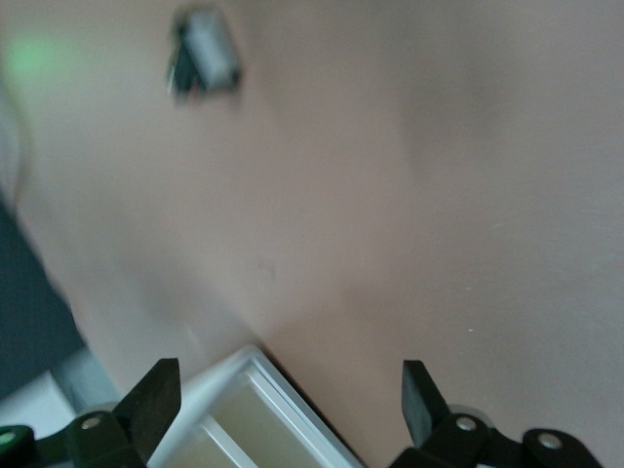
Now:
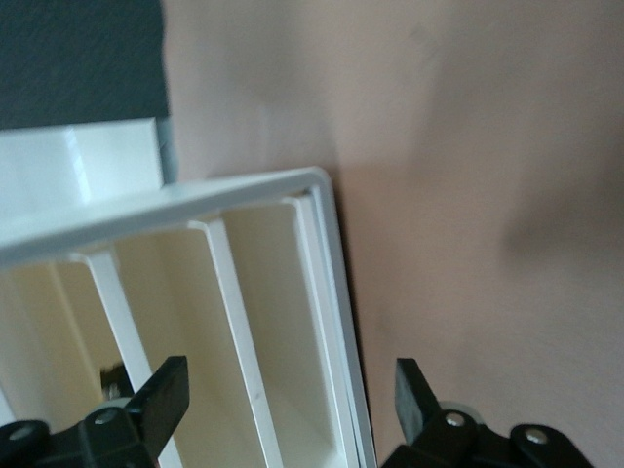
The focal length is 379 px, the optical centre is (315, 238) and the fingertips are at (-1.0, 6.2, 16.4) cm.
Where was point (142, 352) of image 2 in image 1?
out of view
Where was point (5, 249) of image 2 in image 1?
out of view
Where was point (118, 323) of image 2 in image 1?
out of view
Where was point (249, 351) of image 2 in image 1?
out of view
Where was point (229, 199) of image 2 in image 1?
[208, 400]
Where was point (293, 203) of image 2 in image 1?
[245, 375]
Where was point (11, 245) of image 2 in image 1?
out of view
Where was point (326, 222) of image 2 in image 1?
[272, 376]
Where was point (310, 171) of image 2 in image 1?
[244, 349]
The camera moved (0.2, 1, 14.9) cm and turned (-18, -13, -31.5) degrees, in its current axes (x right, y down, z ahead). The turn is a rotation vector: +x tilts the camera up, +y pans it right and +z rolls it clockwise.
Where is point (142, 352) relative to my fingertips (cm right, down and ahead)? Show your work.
In image 1: out of view, so can't triangulate
Depth by eye ≈ 22.4 cm
Right of the camera = (x - centre x) · depth / focal length = (142 - 315) · 22.4 / 379 = -10.2 cm
Down from the camera = (y - centre y) · depth / focal length = (352 - 238) · 22.4 / 379 = 6.7 cm
From the fingertips = (right, down, depth) - fingertips = (-10.2, 6.7, 22.4) - (-1.0, 6.2, 16.4) = (-9.2, 0.5, 6.0) cm
Is that point where the fingertips would close? no
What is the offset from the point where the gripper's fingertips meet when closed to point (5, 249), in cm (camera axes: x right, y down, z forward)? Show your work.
In image 1: out of view, so can't triangulate
Depth by eye ≈ 17.8 cm
Right of the camera = (x - centre x) · depth / focal length = (5 - 315) · 17.8 / 379 = -14.6 cm
Down from the camera = (y - centre y) · depth / focal length = (249 - 238) · 17.8 / 379 = 0.5 cm
From the fingertips = (right, down, depth) - fingertips = (-14.6, 0.5, 17.8) - (-1.0, 6.2, 16.4) = (-13.6, -5.7, 1.4) cm
Is that point where the fingertips would close? no
